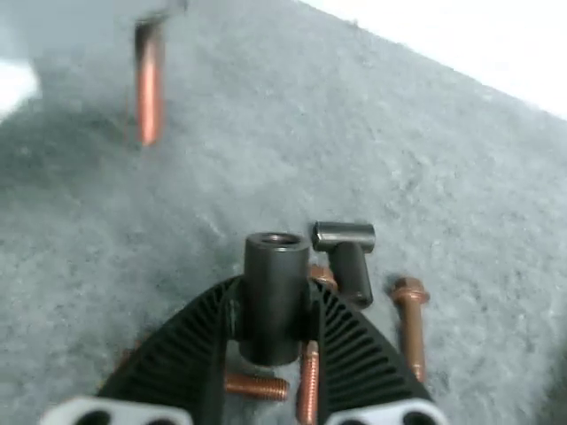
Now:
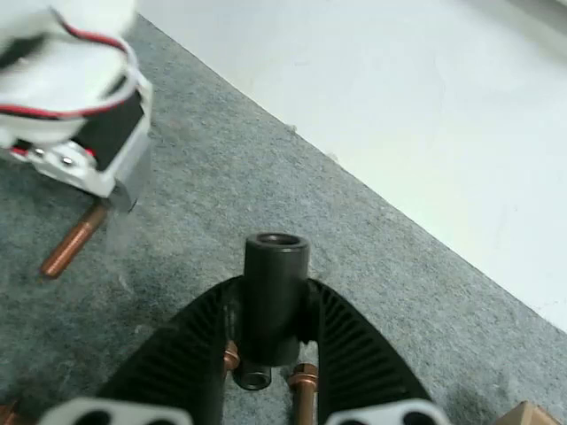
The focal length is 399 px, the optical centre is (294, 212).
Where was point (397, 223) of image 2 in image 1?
[497, 105]
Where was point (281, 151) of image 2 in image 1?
[345, 52]
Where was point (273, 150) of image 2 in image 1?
[336, 53]
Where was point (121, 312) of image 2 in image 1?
[213, 253]
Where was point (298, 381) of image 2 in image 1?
[401, 295]
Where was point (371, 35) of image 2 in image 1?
out of view
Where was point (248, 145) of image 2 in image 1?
[309, 55]
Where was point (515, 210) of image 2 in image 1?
out of view
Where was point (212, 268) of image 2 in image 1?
[292, 195]
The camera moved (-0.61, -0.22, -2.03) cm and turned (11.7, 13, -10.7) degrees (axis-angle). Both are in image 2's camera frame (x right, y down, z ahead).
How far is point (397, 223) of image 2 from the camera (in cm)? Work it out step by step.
Same point in image 1: (497, 105)
Lens distortion: small
Corrected for the turn = (497, 105) rotated by (-11.7, -13, 10.7) degrees = (397, 221)
Shift in y = 221 - 223 = -2 px, too small to triangulate
Estimated depth: about 43.5 cm
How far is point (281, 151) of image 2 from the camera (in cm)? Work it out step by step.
Same point in image 1: (345, 52)
Lens distortion: small
Corrected for the turn = (345, 52) rotated by (-11.7, -13, 10.7) degrees = (274, 145)
Shift in x = 274 - 281 = -7 px, too small to triangulate
Estimated depth: about 43.8 cm
